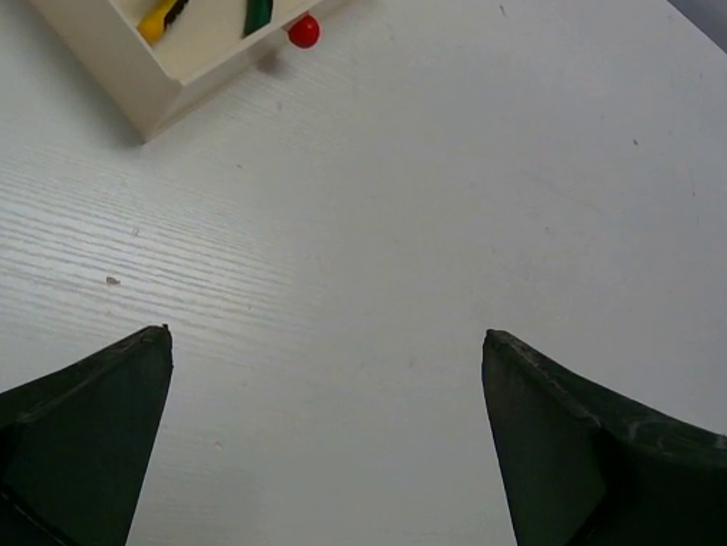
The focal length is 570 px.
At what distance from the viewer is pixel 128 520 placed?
122mm

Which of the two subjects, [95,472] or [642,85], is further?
[642,85]

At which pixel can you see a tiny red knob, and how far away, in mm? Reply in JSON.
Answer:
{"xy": [303, 30], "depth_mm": 332}

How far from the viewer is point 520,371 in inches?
4.56

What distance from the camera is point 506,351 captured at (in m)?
0.13

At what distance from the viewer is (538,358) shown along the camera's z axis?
0.12 metres

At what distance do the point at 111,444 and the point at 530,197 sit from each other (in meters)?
0.43

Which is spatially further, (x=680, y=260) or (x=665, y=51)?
(x=665, y=51)

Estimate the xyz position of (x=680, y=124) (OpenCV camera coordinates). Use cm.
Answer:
(36.1, -16.9, 65.1)

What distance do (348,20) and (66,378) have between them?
36.3 cm

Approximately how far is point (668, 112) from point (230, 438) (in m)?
0.60

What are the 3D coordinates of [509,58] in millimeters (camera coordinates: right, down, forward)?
(127, -187, 496)

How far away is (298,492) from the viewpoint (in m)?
0.33

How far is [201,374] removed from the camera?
1.008ft

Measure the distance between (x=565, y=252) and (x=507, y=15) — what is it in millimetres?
217

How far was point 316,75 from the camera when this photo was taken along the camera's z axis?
1.246 feet

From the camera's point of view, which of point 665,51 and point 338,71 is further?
point 665,51

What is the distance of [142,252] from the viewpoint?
0.30m
